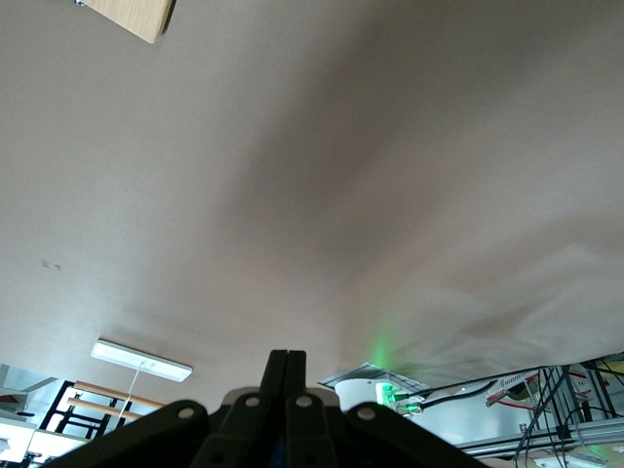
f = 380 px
Of the two, the spot at pixel (204, 27) and the spot at pixel (387, 210), which one is farther back?

the spot at pixel (387, 210)

Range to the spot at pixel (486, 242) (centimeters)? No need to be exact.

50 cm

How far into the scene is the spot at pixel (357, 62), counting from the camera (centimeters)? No need to be exact.

34 cm

Is it the spot at pixel (162, 355) or the spot at pixel (100, 100) that's closer to the camera?

the spot at pixel (100, 100)

Estimate depth: the spot at pixel (212, 86). Report lengths in centimeters. No need to be exact.

37 cm

